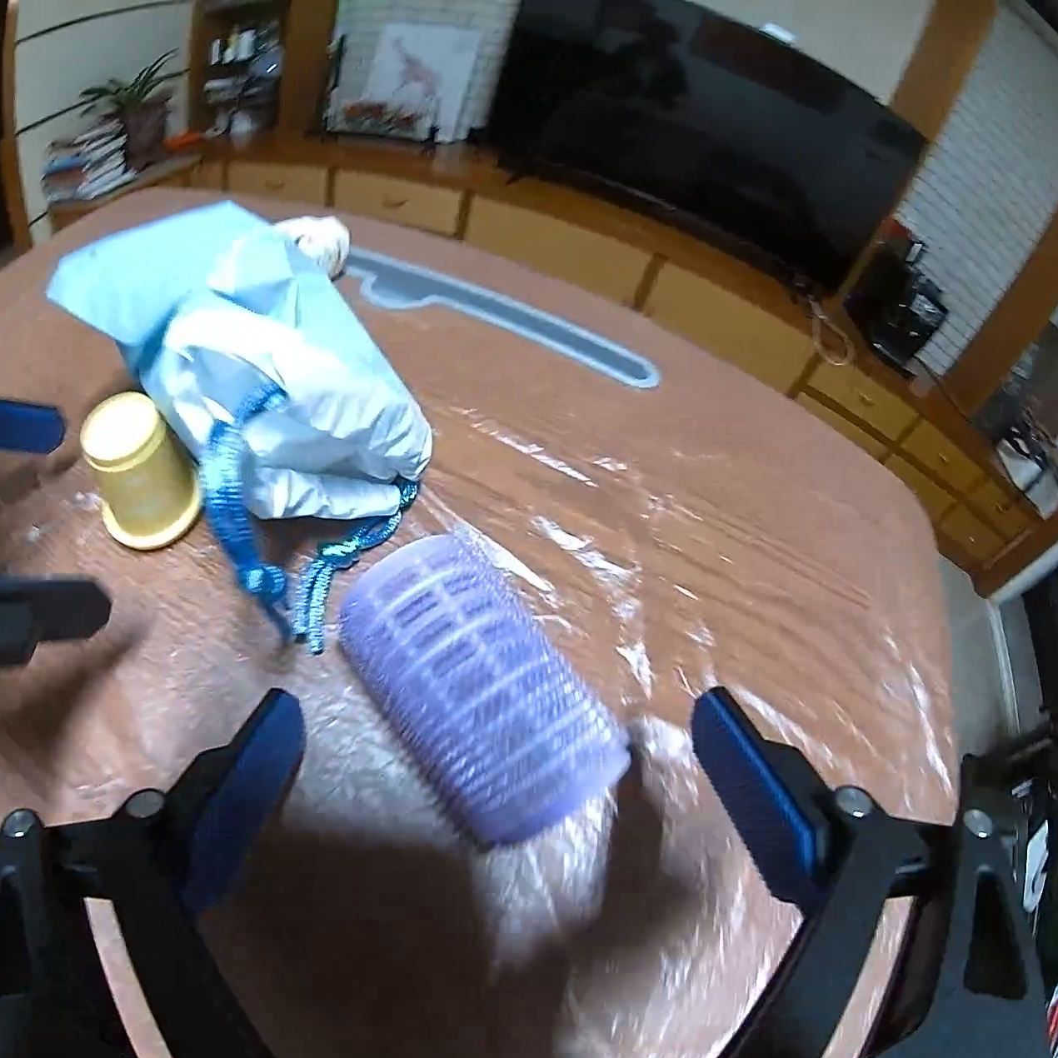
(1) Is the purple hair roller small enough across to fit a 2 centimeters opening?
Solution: No.
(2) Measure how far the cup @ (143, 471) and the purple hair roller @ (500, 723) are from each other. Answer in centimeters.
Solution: The distance of the cup @ (143, 471) from the purple hair roller @ (500, 723) is about 11.7 centimeters.
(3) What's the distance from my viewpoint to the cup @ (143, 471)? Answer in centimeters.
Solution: The distance between the lens and the cup @ (143, 471) is 11.7 centimeters.
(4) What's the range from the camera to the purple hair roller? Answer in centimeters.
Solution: The photo places the purple hair roller at a depth of 9.8 centimeters.
